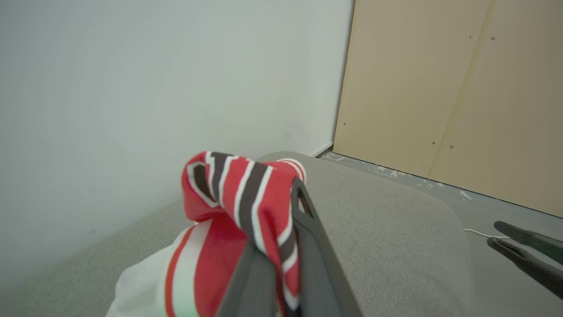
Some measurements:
The spot at pixel <43, 71> lies at roughly 12.1 inches from the camera.
The depth at the spot at pixel <48, 233> is 14.1 inches.
The distance from the spot at pixel <48, 233> to the spot at pixel <99, 303> is 9.6 inches.
